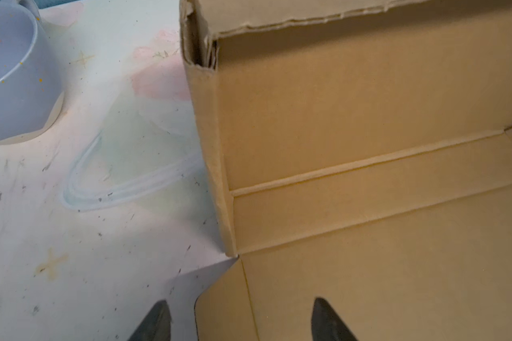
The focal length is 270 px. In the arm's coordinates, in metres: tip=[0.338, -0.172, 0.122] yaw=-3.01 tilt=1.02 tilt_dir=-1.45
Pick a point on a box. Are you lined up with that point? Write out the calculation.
Box: at (389, 78)
Where the gripper would land, going straight down: (237, 316)
Gap right in the picture ~ 0.087 m
Gap up in the picture ~ 0.108 m
Picture right, in the arm's axes = (cos(yaw), sin(yaw)) = (cos(-3.01), sin(-3.01)) = (-0.991, -0.131)
Picture up, in the arm's axes = (-sin(yaw), cos(yaw)) = (0.131, -0.991)
Move = gap right * picture right + gap up * picture up = 0.087 * (-0.991, -0.131) + 0.108 * (0.131, -0.991) = (-0.072, -0.118) m
New position = tip + move = (0.338, -0.172) + (-0.072, -0.118) = (0.266, -0.290) m
Distance to move = sqrt((-0.072)**2 + (-0.118)**2) = 0.138 m
Lined up (within 0.02 m)? 0.138 >= 0.02, so no
